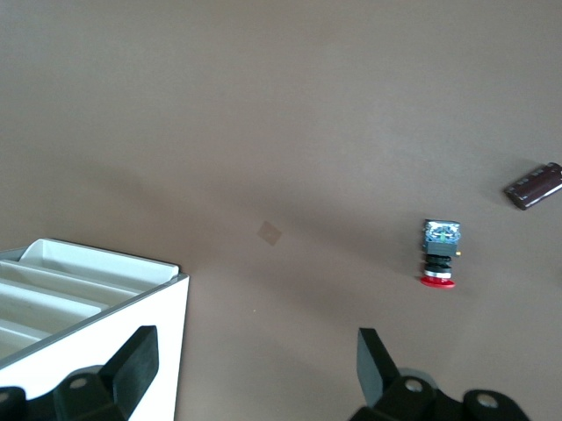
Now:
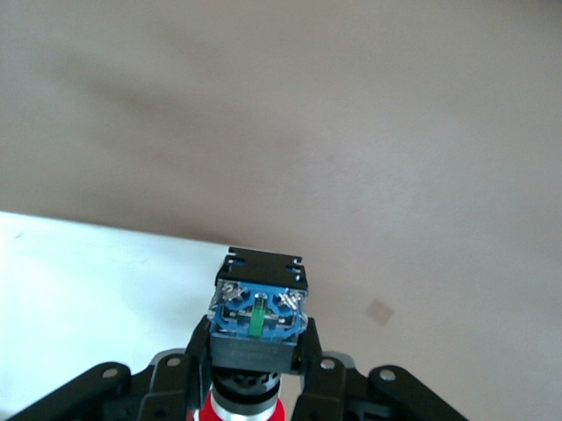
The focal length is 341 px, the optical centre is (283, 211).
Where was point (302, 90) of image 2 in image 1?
[192, 37]
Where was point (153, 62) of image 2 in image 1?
[80, 28]
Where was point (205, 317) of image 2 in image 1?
on the gripper
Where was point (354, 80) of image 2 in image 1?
[234, 21]
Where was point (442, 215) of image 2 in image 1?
[317, 141]
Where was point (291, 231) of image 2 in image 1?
[191, 163]
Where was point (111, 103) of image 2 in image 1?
[54, 67]
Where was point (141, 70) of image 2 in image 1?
[73, 36]
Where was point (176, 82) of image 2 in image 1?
[98, 43]
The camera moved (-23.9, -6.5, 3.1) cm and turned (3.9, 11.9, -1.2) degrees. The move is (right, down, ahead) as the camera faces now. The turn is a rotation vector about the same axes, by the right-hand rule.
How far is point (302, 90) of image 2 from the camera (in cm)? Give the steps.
Same point in image 1: (192, 37)
Lens distortion: small
With the camera's turn undone = (192, 37) rotated by (-3.9, -11.9, 1.2) degrees = (119, 50)
Disparity in x = 119 − 302 = -183 px
Pixels from centre = 119 − 283 = -164 px
Depth = (focal length × move right − pixels from centre × move ahead) ÷ disparity = (341 × (-23.9) − (-164) × 3.1) ÷ (-183) = (-8149.9 − (-508.4)) ÷ (-183) = -7641.5 ÷ (-183) = 41.8 cm
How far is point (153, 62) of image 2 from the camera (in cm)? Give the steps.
Same point in image 1: (80, 28)
Lens distortion: small
With the camera's turn undone = (80, 28) rotated by (-3.9, -11.9, 1.2) degrees = (-16, 25)
Disparity in x = -16 − 153 = -169 px
Pixels from centre = -16 − 283 = -299 px
Depth = (focal length × move right − pixels from centre × move ahead) ÷ disparity = (341 × (-23.9) − (-299) × 3.1) ÷ (-169) = (-8149.9 − (-926.9)) ÷ (-169) = -7223 ÷ (-169) = 42.7 cm
